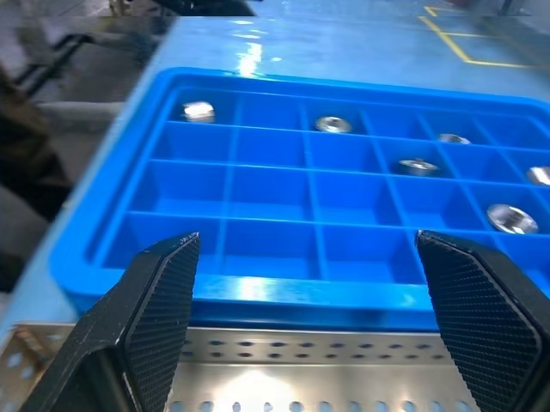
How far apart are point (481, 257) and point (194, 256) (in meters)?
0.07

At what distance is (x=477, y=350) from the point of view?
73mm

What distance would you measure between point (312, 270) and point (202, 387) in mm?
93

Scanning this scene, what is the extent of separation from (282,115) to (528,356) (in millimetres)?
275

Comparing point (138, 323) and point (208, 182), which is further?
point (208, 182)

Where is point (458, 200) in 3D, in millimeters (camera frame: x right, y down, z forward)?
(137, -5, 245)

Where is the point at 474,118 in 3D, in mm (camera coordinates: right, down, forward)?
(194, -83, 318)

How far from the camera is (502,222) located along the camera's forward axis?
235 millimetres

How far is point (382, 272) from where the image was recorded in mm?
223

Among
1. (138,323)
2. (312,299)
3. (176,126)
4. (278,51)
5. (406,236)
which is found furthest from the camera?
(278,51)

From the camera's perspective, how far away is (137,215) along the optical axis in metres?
0.19

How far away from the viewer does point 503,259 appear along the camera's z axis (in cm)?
7.5

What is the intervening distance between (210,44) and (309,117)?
305mm

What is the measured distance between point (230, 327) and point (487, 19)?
1.00 meters

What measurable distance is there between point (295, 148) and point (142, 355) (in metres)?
0.23

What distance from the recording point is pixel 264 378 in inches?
6.85

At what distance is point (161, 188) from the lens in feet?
0.80

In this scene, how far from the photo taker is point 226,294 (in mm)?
140

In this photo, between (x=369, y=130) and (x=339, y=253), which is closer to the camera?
(x=339, y=253)

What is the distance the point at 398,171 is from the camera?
279 mm

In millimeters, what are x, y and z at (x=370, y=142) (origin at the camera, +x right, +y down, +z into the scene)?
(81, -52, 271)

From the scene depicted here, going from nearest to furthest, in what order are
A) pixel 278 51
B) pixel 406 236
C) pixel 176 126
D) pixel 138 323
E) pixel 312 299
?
pixel 138 323, pixel 312 299, pixel 406 236, pixel 176 126, pixel 278 51

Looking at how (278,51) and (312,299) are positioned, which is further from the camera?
(278,51)
